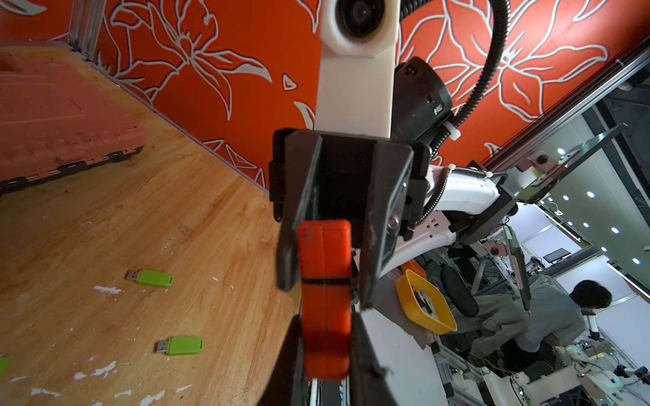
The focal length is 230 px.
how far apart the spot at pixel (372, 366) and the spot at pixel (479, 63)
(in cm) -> roughly 70.3 cm
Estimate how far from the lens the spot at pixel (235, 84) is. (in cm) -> roughly 61.0 cm
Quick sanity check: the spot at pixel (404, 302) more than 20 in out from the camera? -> yep
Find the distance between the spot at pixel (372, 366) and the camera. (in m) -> roughly 0.067 m
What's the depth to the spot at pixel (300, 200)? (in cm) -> roughly 11.1 cm
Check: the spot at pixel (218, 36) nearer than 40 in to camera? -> yep
